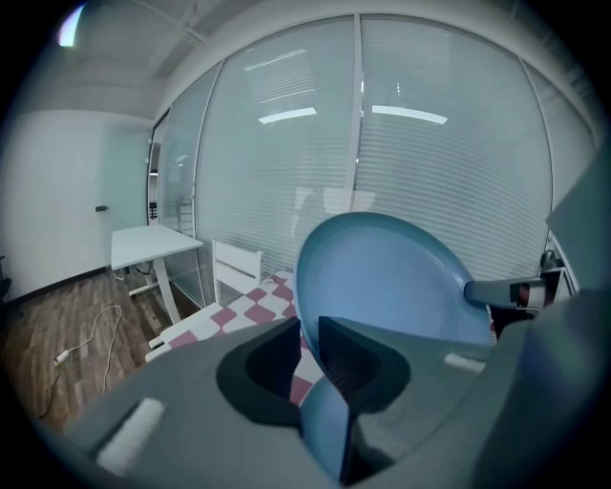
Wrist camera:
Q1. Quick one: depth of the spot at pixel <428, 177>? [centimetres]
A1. approximately 39.3cm

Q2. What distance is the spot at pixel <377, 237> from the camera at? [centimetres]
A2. approximately 17.9cm

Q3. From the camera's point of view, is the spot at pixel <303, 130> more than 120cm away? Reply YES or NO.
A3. NO

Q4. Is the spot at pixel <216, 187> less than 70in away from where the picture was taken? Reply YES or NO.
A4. YES

